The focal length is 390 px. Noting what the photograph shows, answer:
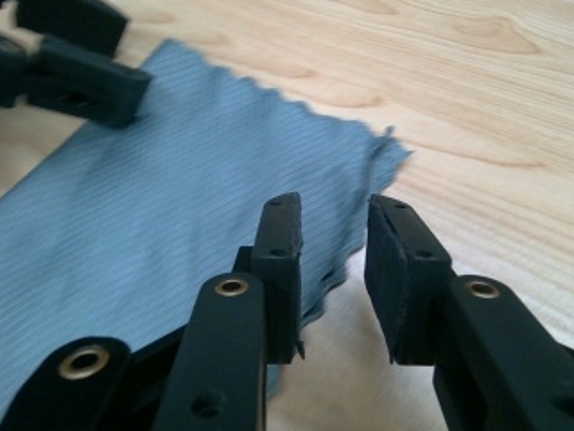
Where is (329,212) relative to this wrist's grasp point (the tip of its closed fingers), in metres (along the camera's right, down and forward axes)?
(0.001, -0.007, 0.023)

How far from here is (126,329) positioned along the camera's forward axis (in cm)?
12.1

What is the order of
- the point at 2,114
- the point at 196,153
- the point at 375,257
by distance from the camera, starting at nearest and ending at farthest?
the point at 375,257 → the point at 196,153 → the point at 2,114

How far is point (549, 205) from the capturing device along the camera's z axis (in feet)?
0.422

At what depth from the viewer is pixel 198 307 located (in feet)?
0.217

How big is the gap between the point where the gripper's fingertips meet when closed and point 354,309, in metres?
0.024

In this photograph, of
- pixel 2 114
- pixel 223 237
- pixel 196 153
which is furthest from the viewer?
pixel 2 114

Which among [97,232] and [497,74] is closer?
[97,232]

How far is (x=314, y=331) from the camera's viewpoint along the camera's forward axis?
11.6cm

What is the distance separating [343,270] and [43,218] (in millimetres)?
110

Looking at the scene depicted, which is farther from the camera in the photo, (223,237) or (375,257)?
(223,237)

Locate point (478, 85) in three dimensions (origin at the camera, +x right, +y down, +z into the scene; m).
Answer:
(0.080, -0.054, 0.159)

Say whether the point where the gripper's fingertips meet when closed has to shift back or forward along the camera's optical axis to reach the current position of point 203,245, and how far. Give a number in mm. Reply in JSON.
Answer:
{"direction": "forward", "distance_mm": 22}

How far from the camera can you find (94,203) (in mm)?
147

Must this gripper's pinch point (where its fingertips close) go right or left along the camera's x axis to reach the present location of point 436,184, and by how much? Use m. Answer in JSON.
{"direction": "right", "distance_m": 0.040}

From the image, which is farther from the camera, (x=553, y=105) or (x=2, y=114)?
(x=2, y=114)

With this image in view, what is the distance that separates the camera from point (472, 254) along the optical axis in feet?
0.403

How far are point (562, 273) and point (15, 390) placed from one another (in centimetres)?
16.7

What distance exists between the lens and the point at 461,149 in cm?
14.3

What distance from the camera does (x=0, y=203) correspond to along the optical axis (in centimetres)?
15.0

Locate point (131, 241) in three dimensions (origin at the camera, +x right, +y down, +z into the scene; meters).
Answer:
(-0.053, 0.009, 0.137)

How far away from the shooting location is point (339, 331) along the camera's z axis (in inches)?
4.52

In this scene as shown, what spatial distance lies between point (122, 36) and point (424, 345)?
0.184 m

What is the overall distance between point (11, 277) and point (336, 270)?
10.9cm

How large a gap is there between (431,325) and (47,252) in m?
0.129

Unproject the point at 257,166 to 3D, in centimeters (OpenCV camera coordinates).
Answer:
(-1.1, -1.9, 14.8)
